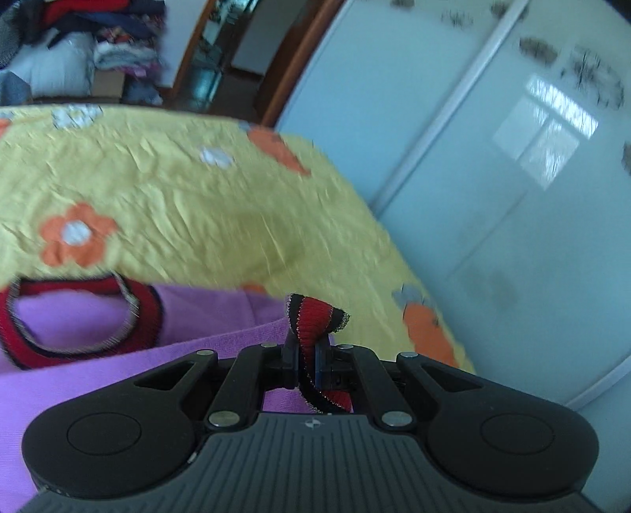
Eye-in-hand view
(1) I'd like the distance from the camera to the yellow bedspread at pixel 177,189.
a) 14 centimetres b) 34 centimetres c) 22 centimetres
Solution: b) 34 centimetres
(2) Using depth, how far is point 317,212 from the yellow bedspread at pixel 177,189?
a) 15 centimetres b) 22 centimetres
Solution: b) 22 centimetres
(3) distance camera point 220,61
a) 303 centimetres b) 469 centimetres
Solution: a) 303 centimetres
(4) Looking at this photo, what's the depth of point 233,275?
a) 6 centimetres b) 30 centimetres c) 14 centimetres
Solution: b) 30 centimetres
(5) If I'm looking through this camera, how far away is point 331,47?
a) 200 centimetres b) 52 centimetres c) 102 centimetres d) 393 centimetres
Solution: c) 102 centimetres
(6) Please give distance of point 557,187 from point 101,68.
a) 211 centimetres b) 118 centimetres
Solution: a) 211 centimetres
